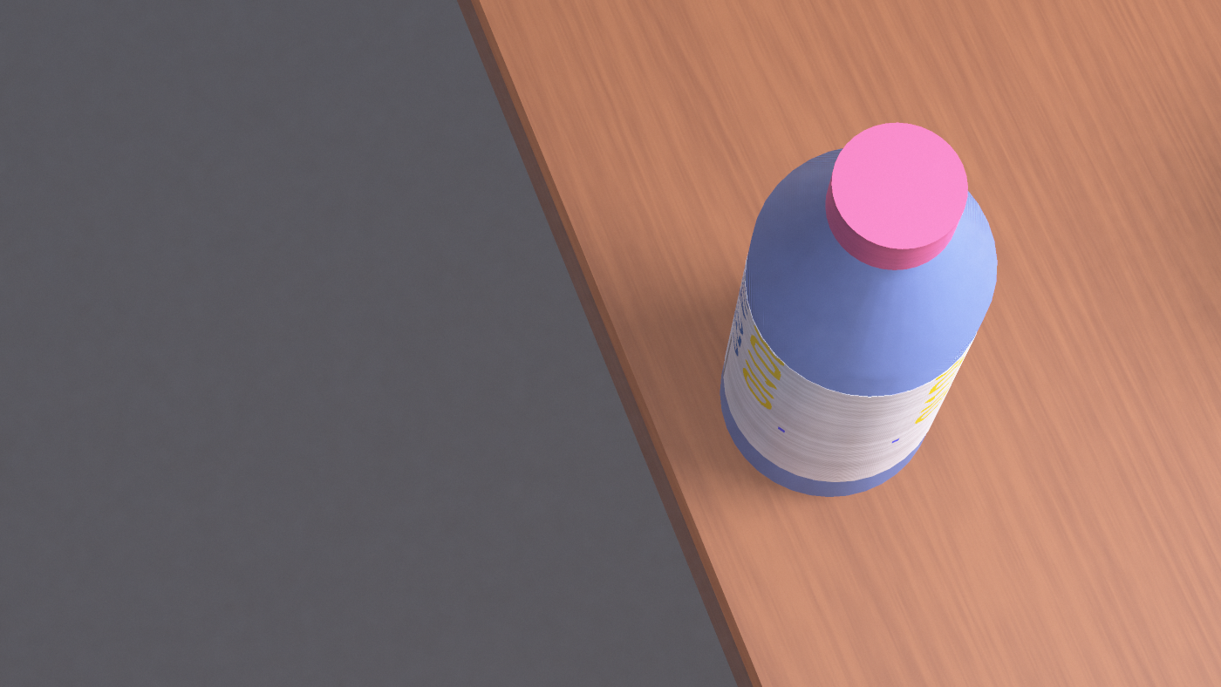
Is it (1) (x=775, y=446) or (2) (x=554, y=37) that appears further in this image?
(2) (x=554, y=37)

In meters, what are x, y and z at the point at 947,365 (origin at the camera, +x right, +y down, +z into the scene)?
(0.080, 0.005, 0.603)

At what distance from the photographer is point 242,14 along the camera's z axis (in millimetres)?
1591

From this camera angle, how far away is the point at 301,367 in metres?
1.517

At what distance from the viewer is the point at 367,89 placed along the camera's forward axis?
1.577 metres

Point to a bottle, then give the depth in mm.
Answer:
(856, 311), 579 mm

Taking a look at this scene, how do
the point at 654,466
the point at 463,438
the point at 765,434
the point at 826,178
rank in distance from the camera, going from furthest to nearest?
the point at 463,438 > the point at 654,466 > the point at 765,434 > the point at 826,178

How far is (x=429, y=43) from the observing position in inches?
62.54

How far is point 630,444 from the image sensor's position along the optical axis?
150.7cm

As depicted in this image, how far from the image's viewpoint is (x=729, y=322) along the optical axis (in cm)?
70.5

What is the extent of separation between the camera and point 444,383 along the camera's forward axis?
1516 millimetres

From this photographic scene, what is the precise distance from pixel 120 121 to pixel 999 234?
0.950 meters

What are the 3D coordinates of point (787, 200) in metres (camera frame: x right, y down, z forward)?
(0.041, -0.033, 0.594)

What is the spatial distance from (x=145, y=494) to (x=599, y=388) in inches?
10.80

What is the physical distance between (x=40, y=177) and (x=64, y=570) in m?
0.248

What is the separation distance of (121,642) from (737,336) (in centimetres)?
89.4

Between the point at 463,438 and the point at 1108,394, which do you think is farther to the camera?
the point at 463,438

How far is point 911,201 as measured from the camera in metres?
0.557
